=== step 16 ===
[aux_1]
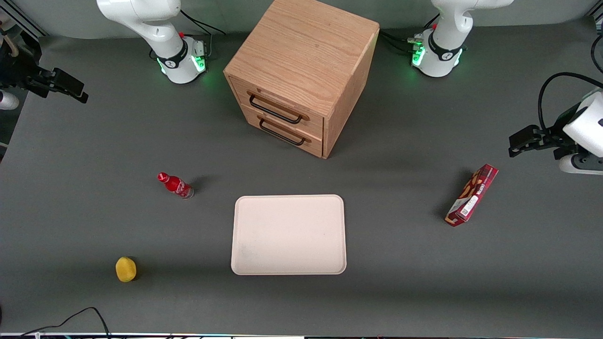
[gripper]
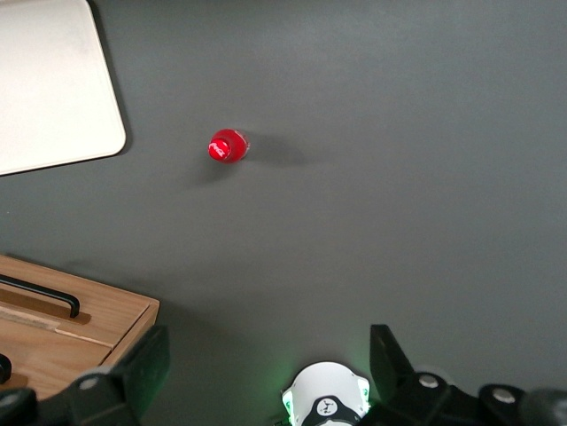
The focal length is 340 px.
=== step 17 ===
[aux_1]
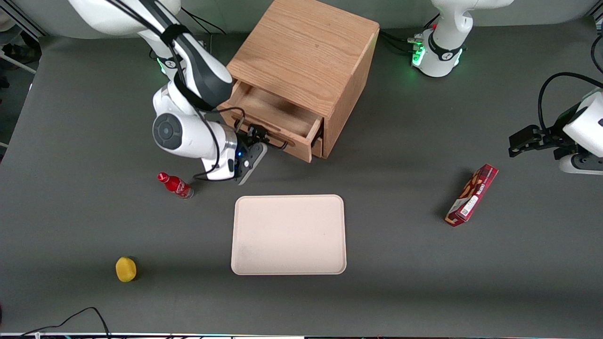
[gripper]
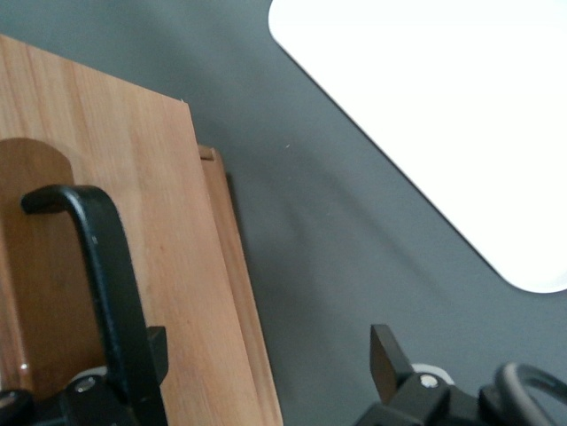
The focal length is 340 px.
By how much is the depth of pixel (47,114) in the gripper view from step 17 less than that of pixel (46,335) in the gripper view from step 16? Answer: 13.8 inches
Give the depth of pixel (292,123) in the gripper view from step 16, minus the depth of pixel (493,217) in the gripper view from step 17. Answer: 12.6 inches
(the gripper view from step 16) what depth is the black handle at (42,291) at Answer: Approx. 21.5 inches
